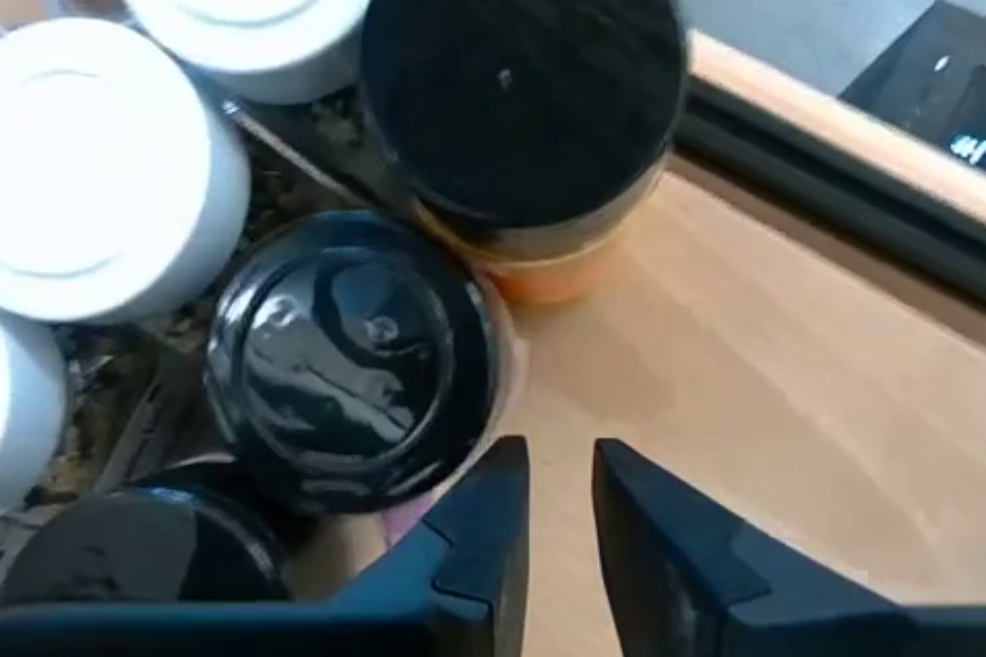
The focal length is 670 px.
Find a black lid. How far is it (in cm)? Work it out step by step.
Position in the image: (358, 379)
Edges: (353, 211), (353, 513)
Size in pixels = 513 − 211 = 302 px
Physical size ≈ 4.2 cm
Depth = focal length × physical size ÷ size in pixels = 670 × 4.2 ÷ 302 = 9.3 cm
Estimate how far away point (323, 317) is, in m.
0.09
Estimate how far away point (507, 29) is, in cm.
8.6
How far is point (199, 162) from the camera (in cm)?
9.4
